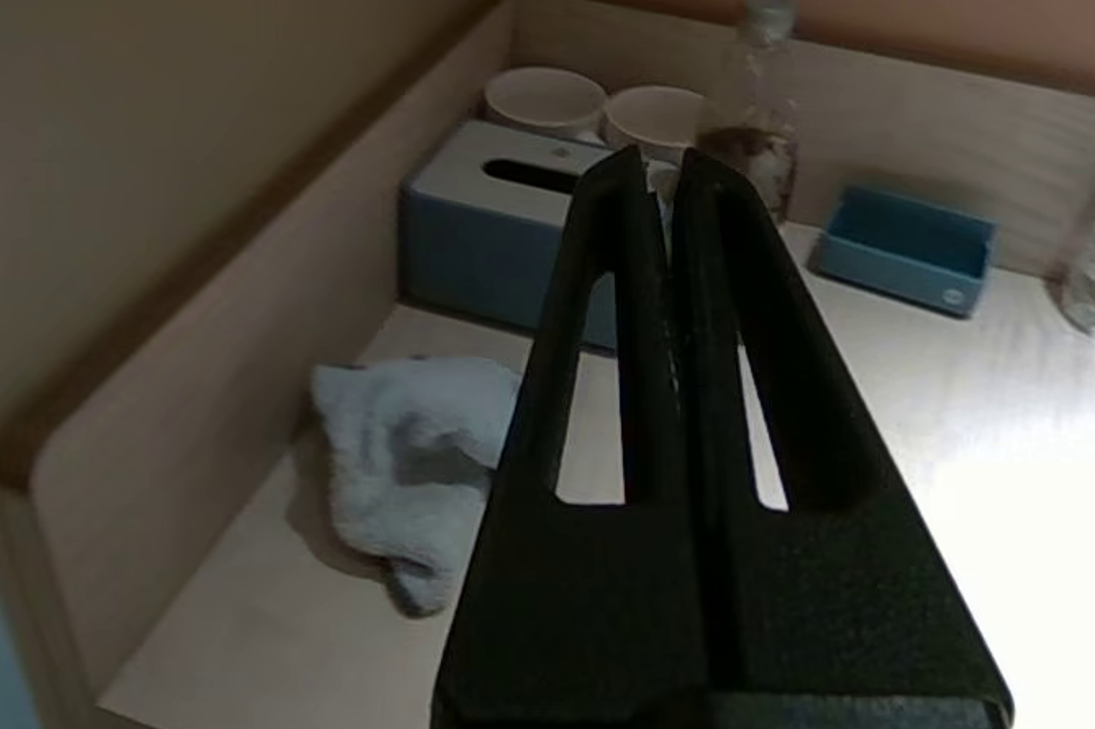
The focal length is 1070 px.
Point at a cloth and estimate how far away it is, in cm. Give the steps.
Location: (417, 449)
Opposite edges: (415, 357), (415, 615)
Span in pixels = 615 - 357 = 258 px
Actual span ~ 12.5 cm
Depth = focal length * actual span / span in pixels = 1070 * 12.5 / 258 = 51.8 cm
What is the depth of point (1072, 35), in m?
0.715
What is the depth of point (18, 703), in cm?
69.7
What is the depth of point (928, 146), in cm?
76.4
